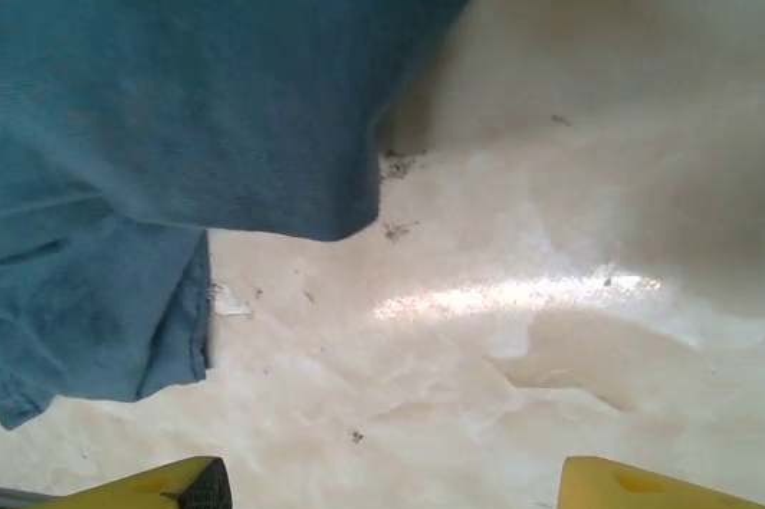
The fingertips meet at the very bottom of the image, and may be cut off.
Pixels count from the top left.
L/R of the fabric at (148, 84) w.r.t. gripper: left
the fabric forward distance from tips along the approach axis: 4.8 cm
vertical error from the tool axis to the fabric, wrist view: up: 5.7 cm
